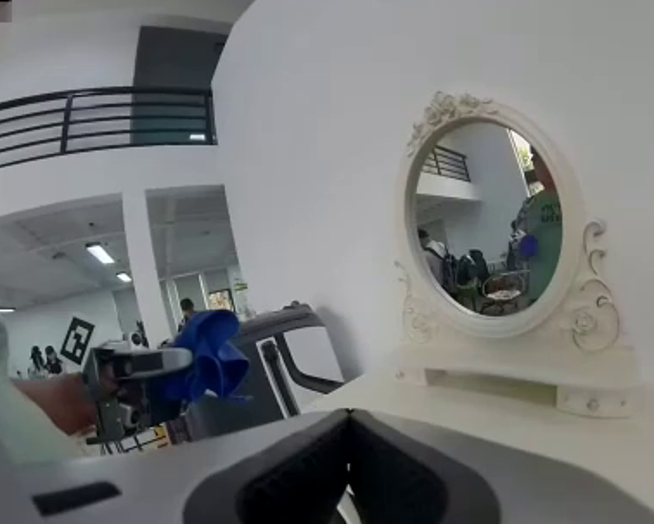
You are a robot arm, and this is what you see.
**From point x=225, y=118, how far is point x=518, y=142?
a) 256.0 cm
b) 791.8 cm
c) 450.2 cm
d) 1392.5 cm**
a

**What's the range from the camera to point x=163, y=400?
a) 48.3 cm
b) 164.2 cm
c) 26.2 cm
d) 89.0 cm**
c

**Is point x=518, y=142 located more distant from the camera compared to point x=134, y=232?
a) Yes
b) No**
b

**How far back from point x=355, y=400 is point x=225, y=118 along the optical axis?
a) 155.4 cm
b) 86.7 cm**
a

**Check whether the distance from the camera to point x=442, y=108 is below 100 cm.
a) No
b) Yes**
b

